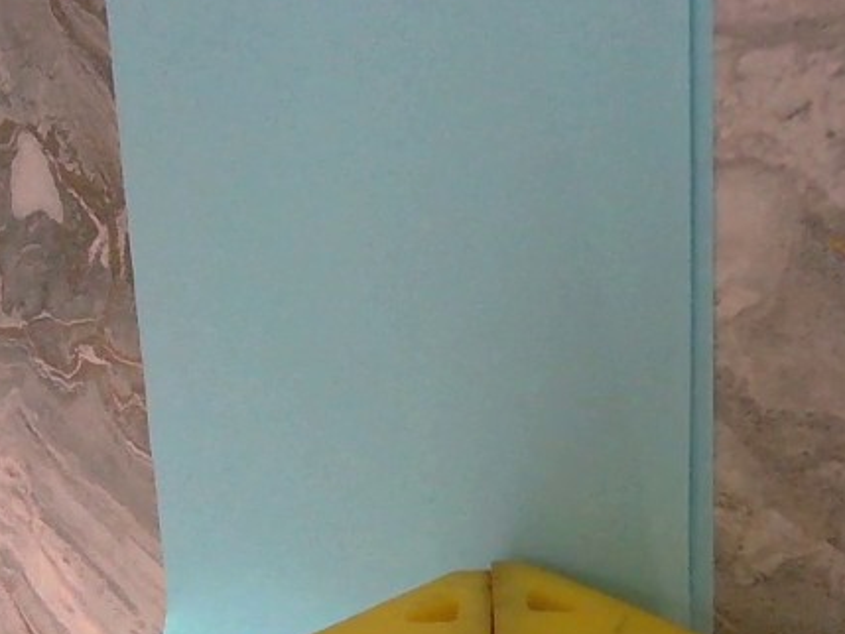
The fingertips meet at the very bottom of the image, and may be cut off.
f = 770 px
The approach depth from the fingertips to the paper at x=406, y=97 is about 26 mm.
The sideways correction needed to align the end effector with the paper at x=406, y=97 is 10 mm to the left.
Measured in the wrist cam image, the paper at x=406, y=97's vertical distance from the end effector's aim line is 56 mm up.
